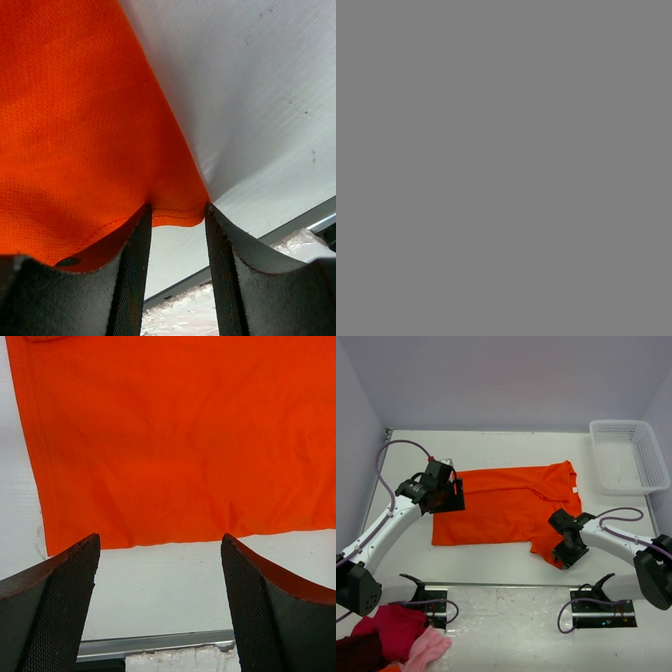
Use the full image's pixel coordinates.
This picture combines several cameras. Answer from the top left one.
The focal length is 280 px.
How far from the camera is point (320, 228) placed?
16.4 cm

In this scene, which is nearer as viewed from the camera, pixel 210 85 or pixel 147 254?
pixel 210 85

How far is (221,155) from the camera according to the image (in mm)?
126

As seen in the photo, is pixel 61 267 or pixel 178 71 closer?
pixel 61 267

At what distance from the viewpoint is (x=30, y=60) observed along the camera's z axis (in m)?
0.090

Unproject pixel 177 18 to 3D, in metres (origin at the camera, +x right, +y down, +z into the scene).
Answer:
(0.003, -0.047, 0.086)

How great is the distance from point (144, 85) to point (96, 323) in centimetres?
7.5

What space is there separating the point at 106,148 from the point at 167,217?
5.6cm

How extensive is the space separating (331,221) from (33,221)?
0.168 metres

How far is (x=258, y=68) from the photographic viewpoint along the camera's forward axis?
97 millimetres

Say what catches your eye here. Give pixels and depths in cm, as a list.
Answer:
- orange cloth (57,126): 10.8 cm

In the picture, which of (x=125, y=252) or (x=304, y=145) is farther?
(x=304, y=145)

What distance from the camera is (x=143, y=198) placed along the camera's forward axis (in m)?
0.142

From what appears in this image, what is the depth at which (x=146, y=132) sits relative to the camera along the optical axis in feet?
0.375

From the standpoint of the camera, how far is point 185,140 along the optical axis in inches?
4.71

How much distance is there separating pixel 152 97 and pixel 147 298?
8.08 inches

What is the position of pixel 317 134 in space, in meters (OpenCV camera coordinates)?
(0.065, -0.015, 0.117)

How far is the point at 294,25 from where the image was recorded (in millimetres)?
87
